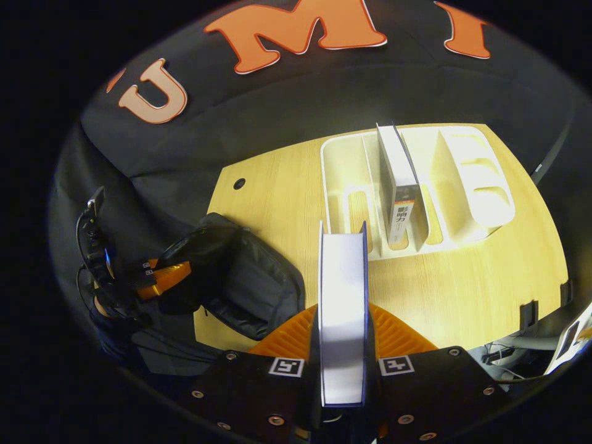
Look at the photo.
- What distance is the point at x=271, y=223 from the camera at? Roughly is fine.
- 58 centimeters
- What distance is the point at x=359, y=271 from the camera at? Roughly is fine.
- 13 centimeters
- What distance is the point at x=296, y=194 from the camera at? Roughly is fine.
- 58 centimeters
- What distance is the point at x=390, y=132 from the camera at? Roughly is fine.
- 27 centimeters
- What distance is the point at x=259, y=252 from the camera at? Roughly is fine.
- 47 centimeters
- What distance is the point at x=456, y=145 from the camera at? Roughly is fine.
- 25 centimeters
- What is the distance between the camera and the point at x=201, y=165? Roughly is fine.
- 79 centimeters
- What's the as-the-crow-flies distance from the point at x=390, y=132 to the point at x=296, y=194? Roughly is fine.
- 36 centimeters
